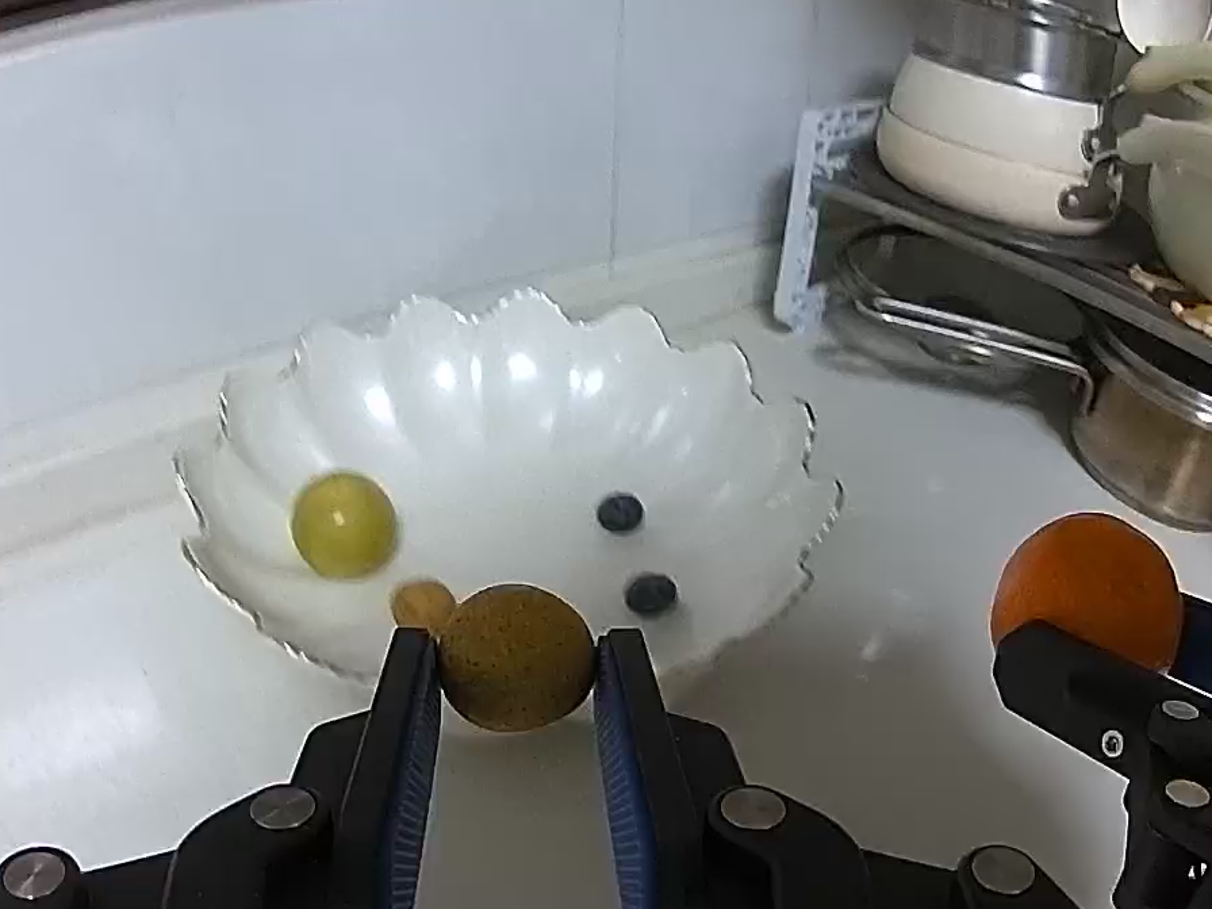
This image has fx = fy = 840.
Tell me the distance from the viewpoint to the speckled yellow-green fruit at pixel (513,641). 11.5 cm
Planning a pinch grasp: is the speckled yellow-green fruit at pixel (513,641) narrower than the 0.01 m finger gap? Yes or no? no
